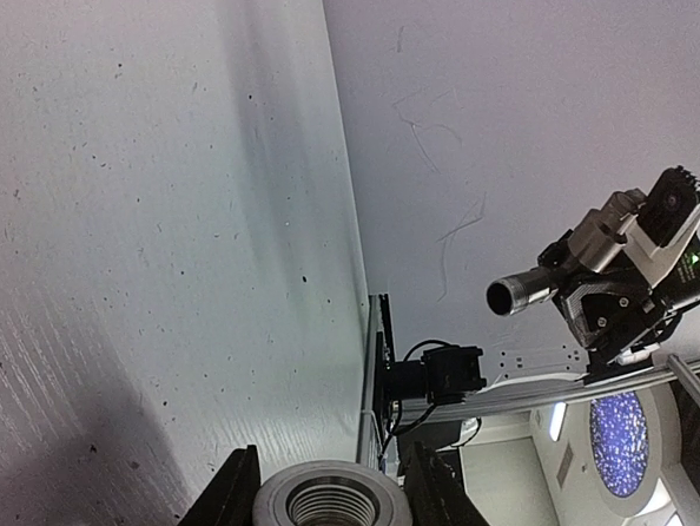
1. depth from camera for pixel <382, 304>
28.5 inches
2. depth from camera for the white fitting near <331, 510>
3.0 inches
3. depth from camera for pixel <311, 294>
11.3 inches
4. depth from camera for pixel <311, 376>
10.2 inches
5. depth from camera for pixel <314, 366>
10.7 inches
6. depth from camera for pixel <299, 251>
10.5 inches
